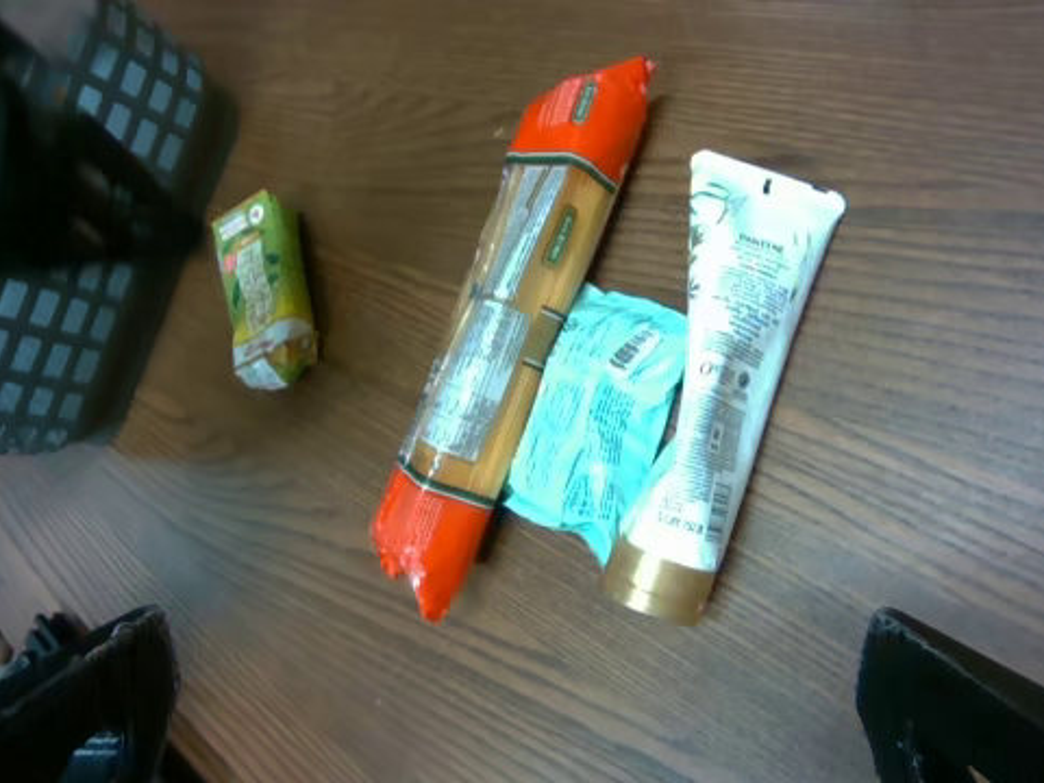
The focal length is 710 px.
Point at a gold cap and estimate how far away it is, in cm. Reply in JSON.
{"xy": [657, 586], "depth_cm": 30.3}
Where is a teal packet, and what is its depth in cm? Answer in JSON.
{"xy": [614, 368], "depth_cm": 34.8}
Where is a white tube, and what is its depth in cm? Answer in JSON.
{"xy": [764, 218], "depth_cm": 31.6}
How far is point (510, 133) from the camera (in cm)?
45.2
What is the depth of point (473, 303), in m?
0.371
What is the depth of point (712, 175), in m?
0.318
